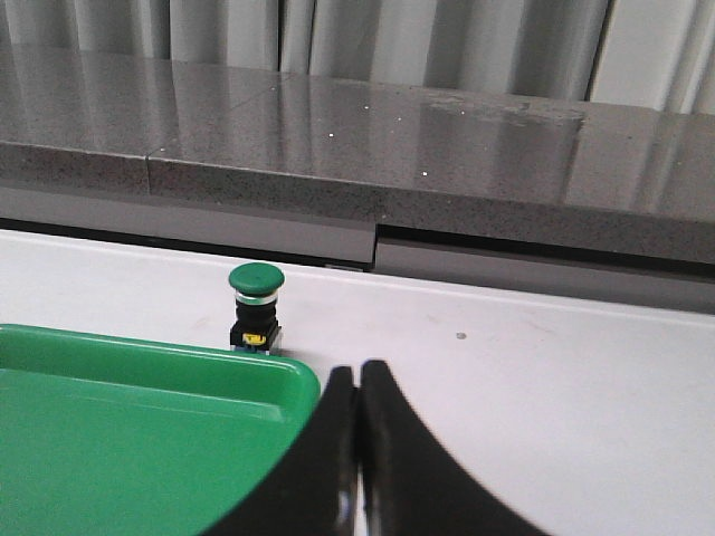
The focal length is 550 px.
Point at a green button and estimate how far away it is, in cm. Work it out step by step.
Location: (254, 278)
Endpoints: (229, 279), (284, 279)
Span in the image = 284 − 229 = 55 px
True span ≈ 3.7 cm
Distance from the camera = focal length × true span / span in the image = 550 × 3.7 / 55 = 37.0 cm
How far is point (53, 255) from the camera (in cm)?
53.4
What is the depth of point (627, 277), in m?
0.53
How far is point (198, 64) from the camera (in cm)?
99.5
